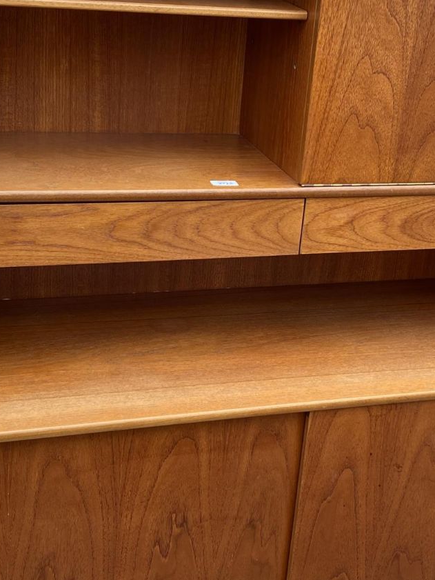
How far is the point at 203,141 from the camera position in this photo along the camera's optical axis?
1.96 meters

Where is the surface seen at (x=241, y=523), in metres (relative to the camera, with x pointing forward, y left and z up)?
(1.76, -0.04, -0.42)

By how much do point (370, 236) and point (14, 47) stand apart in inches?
28.8

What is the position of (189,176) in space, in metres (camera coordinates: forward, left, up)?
(1.71, 0.05, 0.19)

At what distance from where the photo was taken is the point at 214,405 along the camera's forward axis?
65.2 inches

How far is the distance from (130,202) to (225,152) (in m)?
0.35

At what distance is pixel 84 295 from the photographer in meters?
2.04

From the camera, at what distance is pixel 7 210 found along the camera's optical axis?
1.55 metres

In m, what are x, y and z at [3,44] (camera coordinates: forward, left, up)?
(1.83, 0.38, 0.44)

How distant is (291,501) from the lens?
70.0 inches

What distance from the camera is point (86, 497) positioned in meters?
1.64

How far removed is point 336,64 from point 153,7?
32 centimetres

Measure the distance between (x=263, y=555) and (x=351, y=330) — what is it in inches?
18.9

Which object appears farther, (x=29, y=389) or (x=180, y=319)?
(x=180, y=319)

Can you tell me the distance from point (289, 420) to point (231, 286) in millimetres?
501

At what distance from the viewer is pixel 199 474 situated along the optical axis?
5.56 feet

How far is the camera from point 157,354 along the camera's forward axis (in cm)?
182

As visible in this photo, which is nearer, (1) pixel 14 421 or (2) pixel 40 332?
(1) pixel 14 421

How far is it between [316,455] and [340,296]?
491 mm

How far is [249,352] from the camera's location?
1854 millimetres
